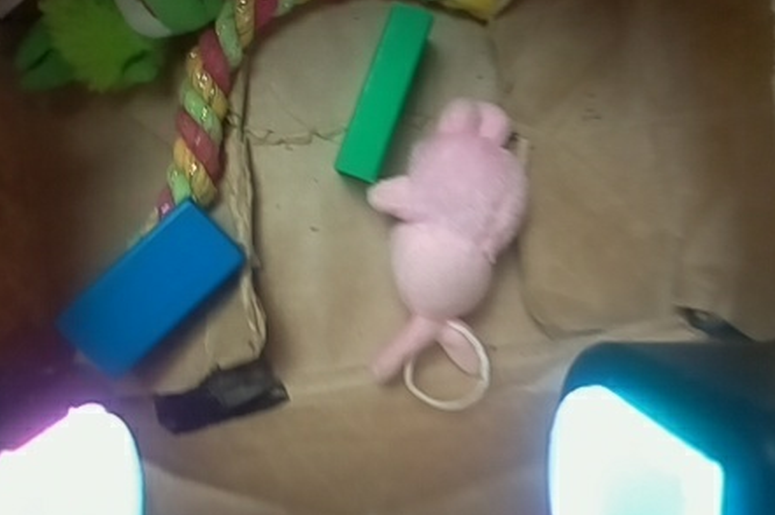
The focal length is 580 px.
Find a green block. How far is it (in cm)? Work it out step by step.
Location: (384, 91)
Edge pixels: (353, 177), (416, 8)
Size in the image = sqrt((416 - 353)**2 + (177 - 8)**2) = 180 px
Real size ~ 6.1 cm
Distance = focal length * real size / size in the image = 580 * 6.1 / 180 = 19.7 cm
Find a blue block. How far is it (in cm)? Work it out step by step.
Location: (151, 286)
Edge pixels: (81, 353), (221, 229)
Size in the image = sqrt((221 - 81)**2 + (353 - 229)**2) = 187 px
Real size ~ 6.4 cm
Distance = focal length * real size / size in the image = 580 * 6.4 / 187 = 19.9 cm
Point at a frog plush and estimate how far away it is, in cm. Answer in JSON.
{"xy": [123, 6], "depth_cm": 19.8}
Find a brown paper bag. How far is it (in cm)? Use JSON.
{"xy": [663, 102], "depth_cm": 21.1}
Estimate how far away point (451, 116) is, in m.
0.199
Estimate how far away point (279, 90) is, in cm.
23.0
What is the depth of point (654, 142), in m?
0.214
